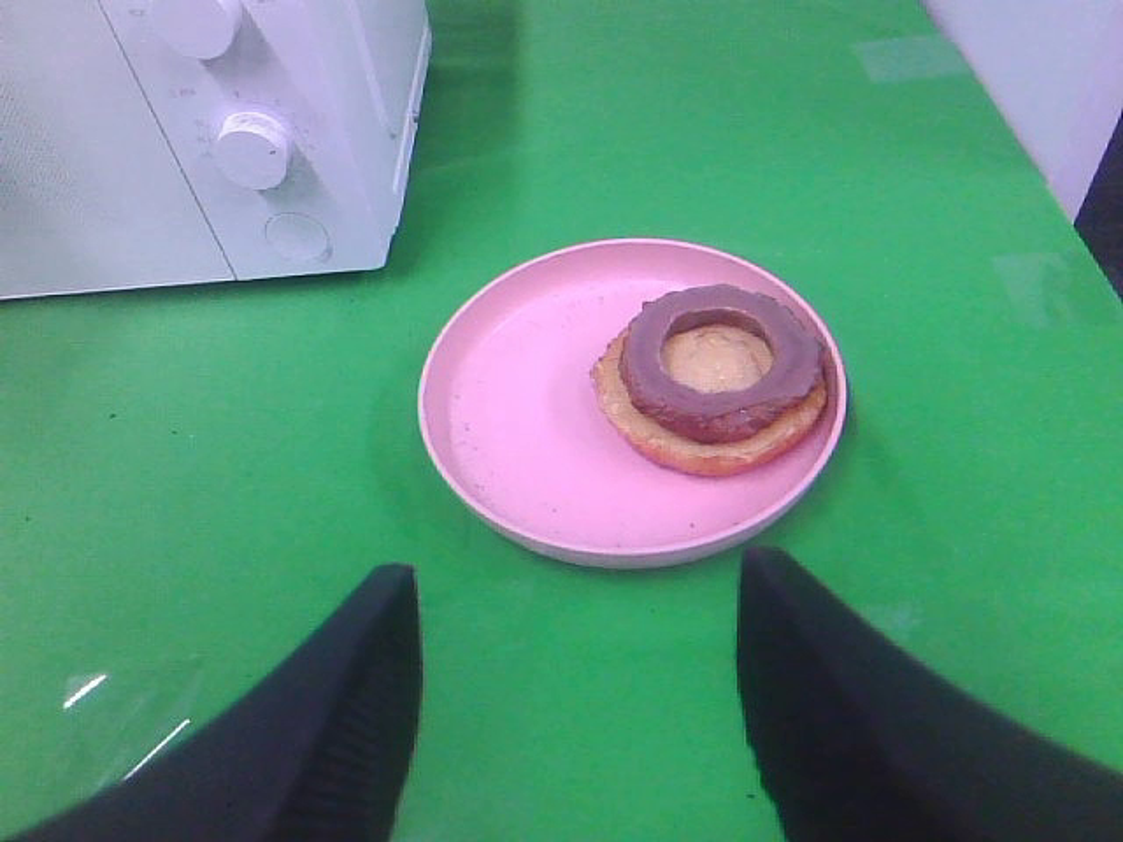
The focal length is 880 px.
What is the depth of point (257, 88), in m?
0.43
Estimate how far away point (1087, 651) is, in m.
0.37
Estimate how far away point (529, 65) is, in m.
0.70
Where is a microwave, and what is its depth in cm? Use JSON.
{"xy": [193, 141], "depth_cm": 45.3}
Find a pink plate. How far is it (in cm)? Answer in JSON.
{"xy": [520, 439], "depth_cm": 45.4}
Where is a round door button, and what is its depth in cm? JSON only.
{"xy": [251, 148], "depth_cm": 44.0}
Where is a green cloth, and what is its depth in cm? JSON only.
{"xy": [213, 455], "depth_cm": 47.4}
